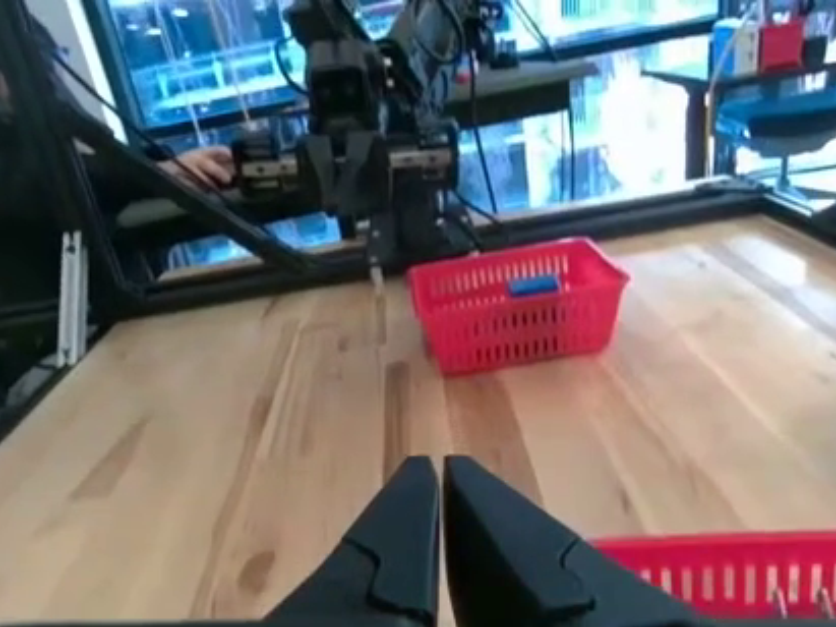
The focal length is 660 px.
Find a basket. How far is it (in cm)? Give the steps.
Position in the image: (499, 322)
Endpoints: (422, 322), (623, 288)
Apparent size = sqrt((623 - 422)^2 + (322 - 288)^2) = 204 px
Physical size: about 14.1 cm
Distance from the camera = focal length * physical size / apparent size = 660 * 14.1 / 204 = 45.6 cm
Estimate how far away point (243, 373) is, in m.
0.570
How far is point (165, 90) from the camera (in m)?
3.322
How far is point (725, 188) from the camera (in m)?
0.744
